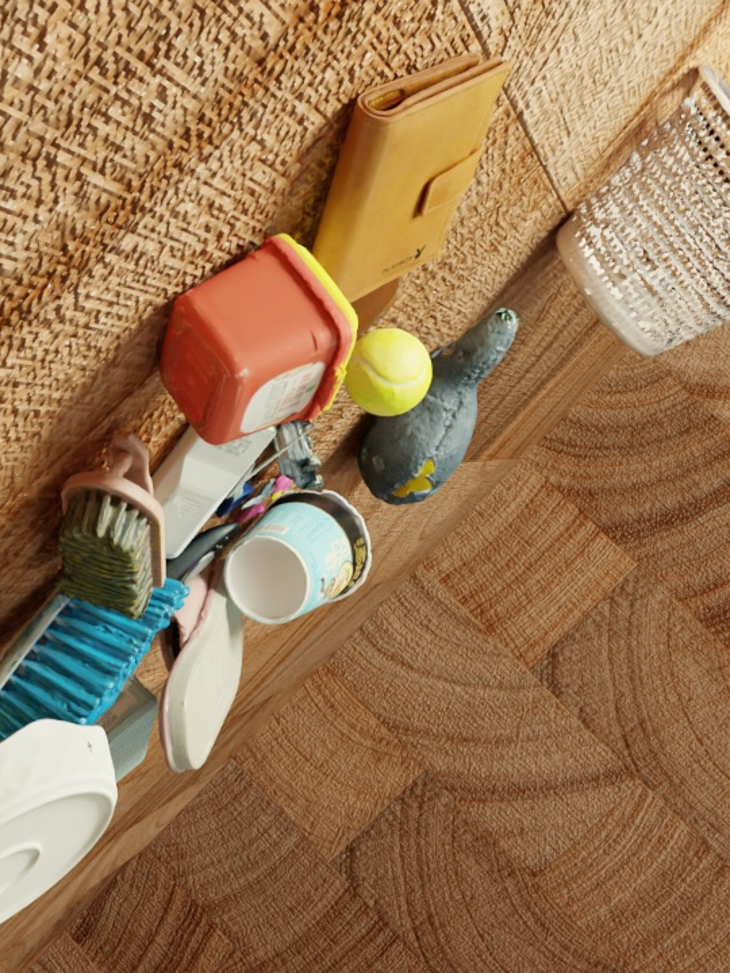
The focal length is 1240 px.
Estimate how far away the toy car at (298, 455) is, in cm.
97.8
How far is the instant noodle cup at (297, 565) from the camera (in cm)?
107.1
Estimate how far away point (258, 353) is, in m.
0.597
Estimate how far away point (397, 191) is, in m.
0.644
